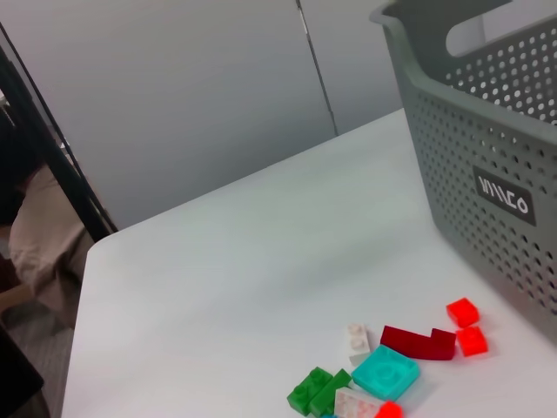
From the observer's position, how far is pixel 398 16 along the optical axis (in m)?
0.406

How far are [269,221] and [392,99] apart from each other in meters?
0.335

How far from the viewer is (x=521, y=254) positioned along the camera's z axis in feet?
1.020

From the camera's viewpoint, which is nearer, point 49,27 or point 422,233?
point 422,233

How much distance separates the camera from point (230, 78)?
757 millimetres

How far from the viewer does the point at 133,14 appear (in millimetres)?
700

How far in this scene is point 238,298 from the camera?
0.485 meters

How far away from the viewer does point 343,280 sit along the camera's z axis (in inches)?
17.94

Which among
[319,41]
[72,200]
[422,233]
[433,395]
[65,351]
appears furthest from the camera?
[65,351]

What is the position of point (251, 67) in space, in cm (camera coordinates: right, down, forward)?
(-4.7, -20.6, 75.3)

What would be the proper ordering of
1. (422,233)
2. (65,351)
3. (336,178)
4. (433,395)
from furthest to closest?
(65,351) > (336,178) > (422,233) > (433,395)

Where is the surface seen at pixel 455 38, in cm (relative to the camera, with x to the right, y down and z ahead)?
(24.4, -24.7, 75.7)

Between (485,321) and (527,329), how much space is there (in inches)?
1.08

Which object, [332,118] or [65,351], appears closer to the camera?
[332,118]

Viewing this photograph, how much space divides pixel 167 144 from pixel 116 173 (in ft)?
0.306

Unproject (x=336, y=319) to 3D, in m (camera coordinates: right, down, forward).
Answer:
(0.042, 0.085, 0.419)

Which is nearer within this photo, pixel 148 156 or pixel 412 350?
pixel 412 350

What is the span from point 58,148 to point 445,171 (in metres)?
0.825

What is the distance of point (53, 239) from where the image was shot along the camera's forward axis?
146.3 cm

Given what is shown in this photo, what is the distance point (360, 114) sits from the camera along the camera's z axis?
808mm

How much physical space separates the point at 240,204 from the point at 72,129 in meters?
0.302

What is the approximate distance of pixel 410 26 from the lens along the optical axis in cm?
41.4
